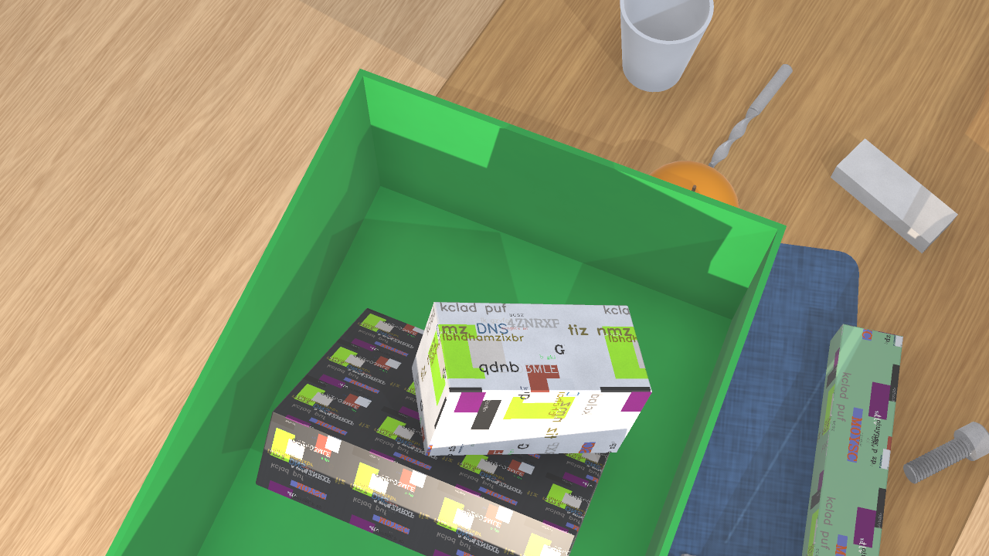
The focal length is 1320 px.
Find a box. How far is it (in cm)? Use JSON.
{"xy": [387, 474], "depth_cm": 80.8}
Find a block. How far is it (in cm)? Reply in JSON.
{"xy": [893, 195], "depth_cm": 102.4}
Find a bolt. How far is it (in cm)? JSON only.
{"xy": [950, 452], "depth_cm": 94.9}
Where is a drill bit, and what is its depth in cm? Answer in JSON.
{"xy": [752, 112], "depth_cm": 106.4}
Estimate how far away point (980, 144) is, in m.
1.06
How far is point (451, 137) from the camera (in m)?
0.92
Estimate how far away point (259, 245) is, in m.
1.93
